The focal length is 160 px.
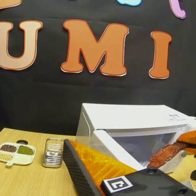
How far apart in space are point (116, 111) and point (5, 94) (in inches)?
25.20

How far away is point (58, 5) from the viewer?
2.461ft

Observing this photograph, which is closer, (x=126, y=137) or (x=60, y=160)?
(x=126, y=137)

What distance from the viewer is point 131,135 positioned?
0.461 m

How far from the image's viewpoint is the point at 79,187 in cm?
10.4

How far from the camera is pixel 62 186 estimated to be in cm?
47.6

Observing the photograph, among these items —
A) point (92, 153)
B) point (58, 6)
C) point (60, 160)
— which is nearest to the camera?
point (92, 153)

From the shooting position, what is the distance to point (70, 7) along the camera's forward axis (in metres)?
0.767

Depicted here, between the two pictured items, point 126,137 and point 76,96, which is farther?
point 76,96

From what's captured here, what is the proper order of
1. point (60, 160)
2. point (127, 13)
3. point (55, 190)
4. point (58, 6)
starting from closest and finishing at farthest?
point (55, 190) → point (60, 160) → point (58, 6) → point (127, 13)

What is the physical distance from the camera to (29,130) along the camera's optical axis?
0.909 meters

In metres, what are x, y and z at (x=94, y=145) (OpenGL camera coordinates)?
(0.000, -0.138, -0.411)

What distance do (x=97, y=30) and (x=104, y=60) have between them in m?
0.186

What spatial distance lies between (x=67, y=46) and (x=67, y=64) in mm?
106

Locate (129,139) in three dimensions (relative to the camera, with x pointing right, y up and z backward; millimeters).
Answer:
(105, -139, -478)

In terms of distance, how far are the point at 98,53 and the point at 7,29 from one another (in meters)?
0.534

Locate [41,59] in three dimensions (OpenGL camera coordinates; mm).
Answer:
(-290, 234, -791)

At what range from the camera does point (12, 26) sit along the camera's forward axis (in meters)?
0.718

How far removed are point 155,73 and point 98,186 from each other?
960 mm

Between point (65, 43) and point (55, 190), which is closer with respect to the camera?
point (55, 190)

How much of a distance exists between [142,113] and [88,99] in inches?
14.72

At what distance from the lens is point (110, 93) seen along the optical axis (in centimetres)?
91.3

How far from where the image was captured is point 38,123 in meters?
0.900
